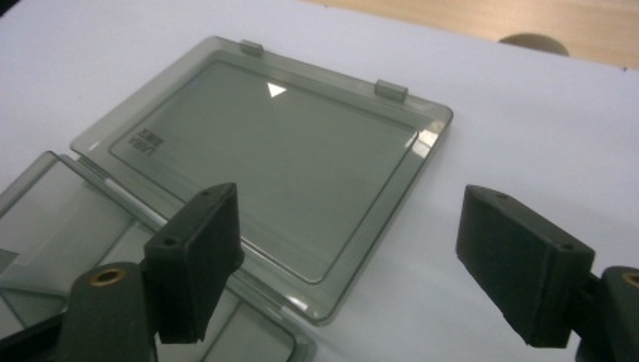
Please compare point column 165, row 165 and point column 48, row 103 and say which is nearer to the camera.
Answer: point column 165, row 165
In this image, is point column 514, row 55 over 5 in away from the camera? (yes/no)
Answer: Yes
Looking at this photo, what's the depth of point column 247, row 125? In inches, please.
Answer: 8.8
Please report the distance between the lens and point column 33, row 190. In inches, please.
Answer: 7.6
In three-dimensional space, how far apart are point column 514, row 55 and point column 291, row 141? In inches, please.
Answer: 5.9
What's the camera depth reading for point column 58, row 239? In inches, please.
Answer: 6.8
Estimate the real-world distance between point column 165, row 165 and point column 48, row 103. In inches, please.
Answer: 6.2
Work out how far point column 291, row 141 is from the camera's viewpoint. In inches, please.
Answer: 8.3
